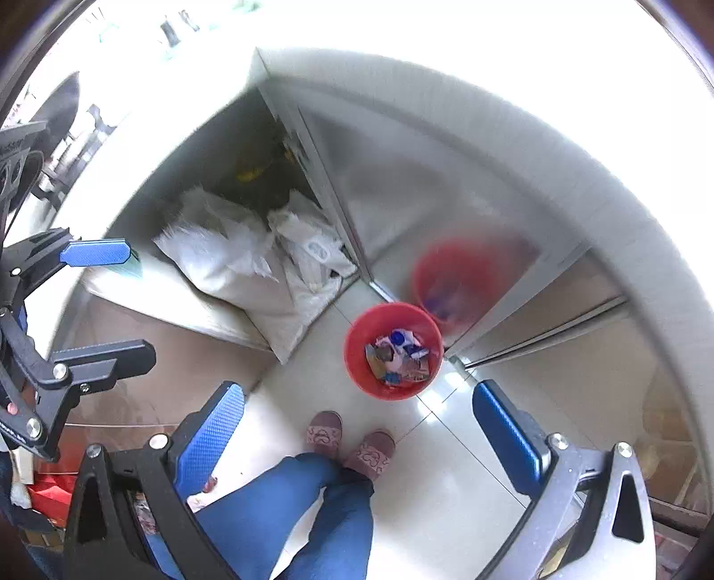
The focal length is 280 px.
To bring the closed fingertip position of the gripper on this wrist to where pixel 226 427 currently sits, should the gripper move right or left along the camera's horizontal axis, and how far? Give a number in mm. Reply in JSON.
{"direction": "left", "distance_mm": 51}

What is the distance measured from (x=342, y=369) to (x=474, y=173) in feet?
2.483

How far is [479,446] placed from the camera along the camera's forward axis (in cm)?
68.9

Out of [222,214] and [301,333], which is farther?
[301,333]

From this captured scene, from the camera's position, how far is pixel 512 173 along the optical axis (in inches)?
3.86

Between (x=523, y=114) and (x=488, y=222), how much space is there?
85mm

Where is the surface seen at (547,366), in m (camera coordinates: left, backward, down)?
(-0.222, -0.257, 0.075)

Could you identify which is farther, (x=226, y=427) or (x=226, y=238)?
(x=226, y=238)

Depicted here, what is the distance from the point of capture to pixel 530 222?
11.6 centimetres

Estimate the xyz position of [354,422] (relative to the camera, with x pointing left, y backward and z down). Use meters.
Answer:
(0.013, -0.776, 0.365)

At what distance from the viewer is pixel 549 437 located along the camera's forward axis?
0.204 feet

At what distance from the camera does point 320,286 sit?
72.8cm

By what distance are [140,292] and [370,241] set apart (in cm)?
40.9

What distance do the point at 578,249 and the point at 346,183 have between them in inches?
11.13

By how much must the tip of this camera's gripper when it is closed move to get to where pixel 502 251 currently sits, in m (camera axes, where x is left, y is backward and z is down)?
(-0.098, -0.038, -0.072)

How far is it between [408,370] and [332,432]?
0.957ft

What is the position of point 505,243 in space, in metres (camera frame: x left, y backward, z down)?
(-0.096, -0.156, -0.038)

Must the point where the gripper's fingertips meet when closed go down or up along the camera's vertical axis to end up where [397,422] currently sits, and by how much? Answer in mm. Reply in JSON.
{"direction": "down", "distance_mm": 322}

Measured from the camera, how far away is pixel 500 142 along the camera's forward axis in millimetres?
90

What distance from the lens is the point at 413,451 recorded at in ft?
2.375

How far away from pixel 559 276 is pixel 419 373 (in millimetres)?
609

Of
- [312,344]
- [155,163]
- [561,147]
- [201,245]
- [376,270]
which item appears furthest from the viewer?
[312,344]

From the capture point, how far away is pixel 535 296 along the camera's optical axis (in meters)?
0.174

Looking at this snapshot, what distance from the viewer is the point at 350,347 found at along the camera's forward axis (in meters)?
0.614

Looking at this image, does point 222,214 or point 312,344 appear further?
point 312,344

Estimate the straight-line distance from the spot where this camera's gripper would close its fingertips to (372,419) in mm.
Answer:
715

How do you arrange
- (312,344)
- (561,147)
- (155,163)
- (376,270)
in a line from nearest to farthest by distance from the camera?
(561,147) < (155,163) < (376,270) < (312,344)
